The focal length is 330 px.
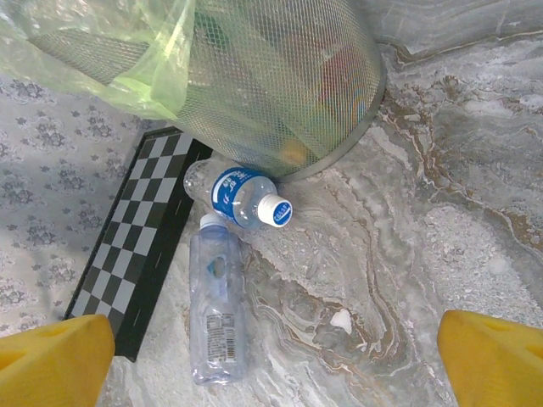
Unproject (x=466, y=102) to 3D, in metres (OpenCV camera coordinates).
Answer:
(0.173, -0.091, 0.294)

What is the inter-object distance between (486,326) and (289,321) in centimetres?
25.7

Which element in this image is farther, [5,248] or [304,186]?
[5,248]

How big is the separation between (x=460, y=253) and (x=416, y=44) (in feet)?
0.773

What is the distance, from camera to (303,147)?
0.333 metres

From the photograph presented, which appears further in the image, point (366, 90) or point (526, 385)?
point (366, 90)

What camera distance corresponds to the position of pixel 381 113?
34.8 cm

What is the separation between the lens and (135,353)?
444mm

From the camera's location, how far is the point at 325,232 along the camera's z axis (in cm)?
33.4

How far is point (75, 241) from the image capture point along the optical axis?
653 millimetres

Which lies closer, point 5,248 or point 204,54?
point 204,54

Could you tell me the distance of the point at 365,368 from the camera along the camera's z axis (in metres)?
0.260

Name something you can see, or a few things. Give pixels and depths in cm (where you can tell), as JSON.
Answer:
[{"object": "long clear bottle", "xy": [216, 309]}, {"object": "checkerboard mat", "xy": [137, 246], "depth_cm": 47.8}, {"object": "white-capped bottle", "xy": [242, 197], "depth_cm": 34.4}]

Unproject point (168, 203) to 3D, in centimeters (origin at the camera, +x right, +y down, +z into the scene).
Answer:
(-14.8, 0.0, 47.1)

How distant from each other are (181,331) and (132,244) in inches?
6.17

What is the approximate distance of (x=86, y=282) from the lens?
0.536 meters

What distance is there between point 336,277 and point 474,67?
23.2 centimetres

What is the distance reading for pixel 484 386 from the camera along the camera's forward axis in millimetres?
75
